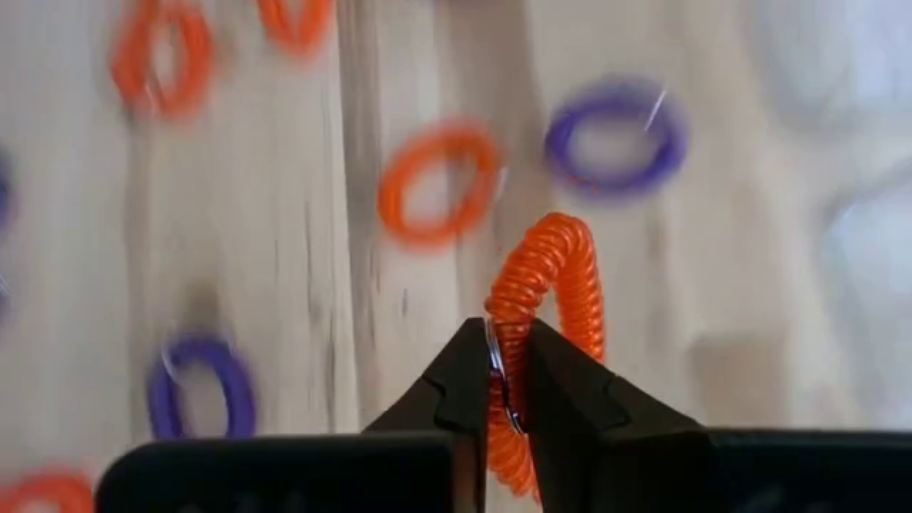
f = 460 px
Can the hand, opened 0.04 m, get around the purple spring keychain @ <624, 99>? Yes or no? No
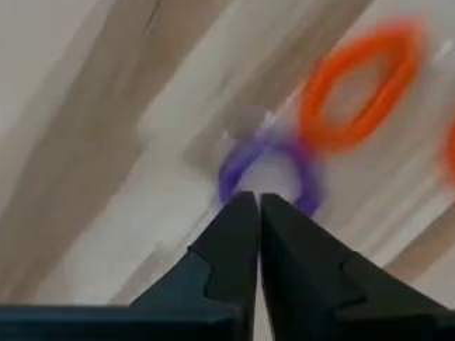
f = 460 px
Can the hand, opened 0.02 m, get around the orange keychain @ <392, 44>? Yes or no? No
